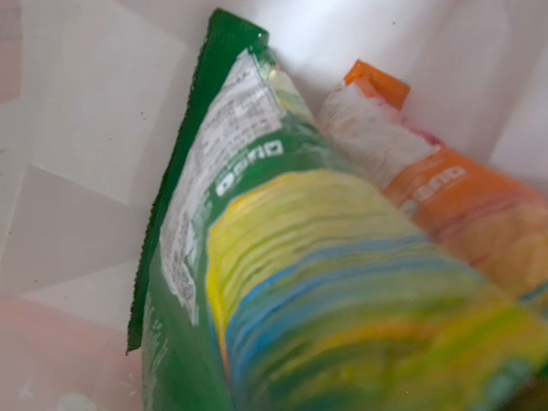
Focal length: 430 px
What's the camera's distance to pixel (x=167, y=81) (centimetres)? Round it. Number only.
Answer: 16
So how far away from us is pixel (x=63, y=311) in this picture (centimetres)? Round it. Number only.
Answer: 19
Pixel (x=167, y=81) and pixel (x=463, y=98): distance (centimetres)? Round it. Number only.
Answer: 10
